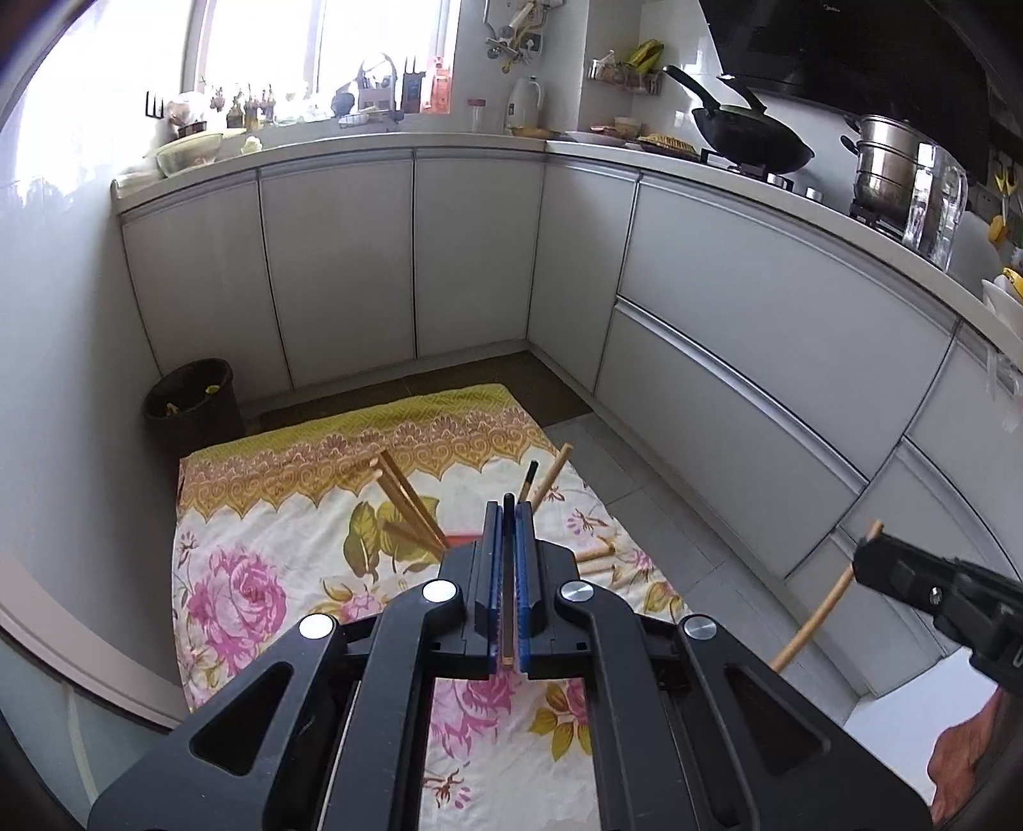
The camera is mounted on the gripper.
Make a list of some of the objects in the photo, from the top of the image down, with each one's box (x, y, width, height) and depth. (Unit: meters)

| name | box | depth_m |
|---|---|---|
| black wok | [664, 65, 151, 109] | 0.609 |
| white plastic jug | [505, 77, 38, 52] | 1.187 |
| black trash bin | [144, 359, 100, 101] | 0.701 |
| floral tablecloth | [172, 385, 515, 446] | 0.442 |

